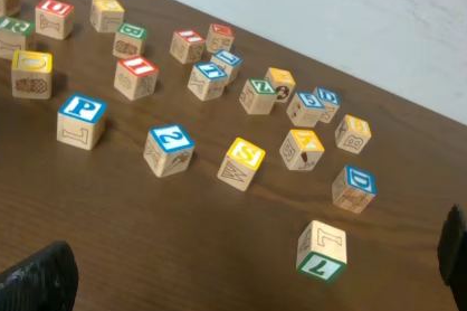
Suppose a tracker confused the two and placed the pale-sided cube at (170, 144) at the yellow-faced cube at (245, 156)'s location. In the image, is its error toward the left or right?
Right.
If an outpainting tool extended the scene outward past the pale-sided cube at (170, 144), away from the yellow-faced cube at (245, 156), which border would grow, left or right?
Left.
